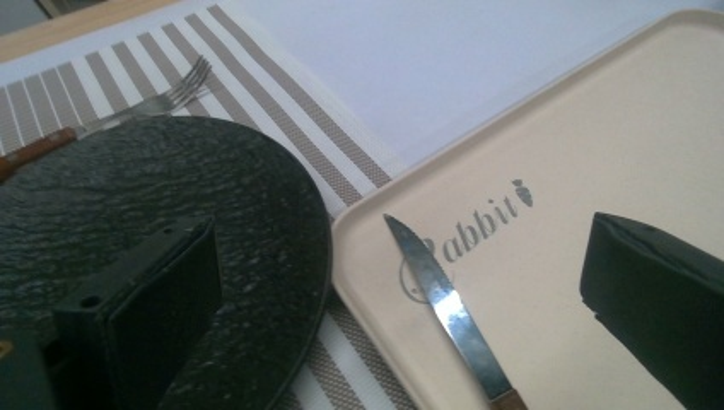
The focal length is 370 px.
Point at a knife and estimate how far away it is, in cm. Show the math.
Pixel: (444, 308)
Endpoints: (435, 312), (460, 297)
Apparent span = √((460 − 435)² + (312 − 297)²) = 29 px
Real span ≈ 1.5 cm
Depth = focal length × real span ÷ apparent span = 370 × 1.5 ÷ 29 = 19.1 cm
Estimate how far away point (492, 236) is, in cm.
20.9
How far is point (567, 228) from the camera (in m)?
0.211
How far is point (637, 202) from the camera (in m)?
0.218
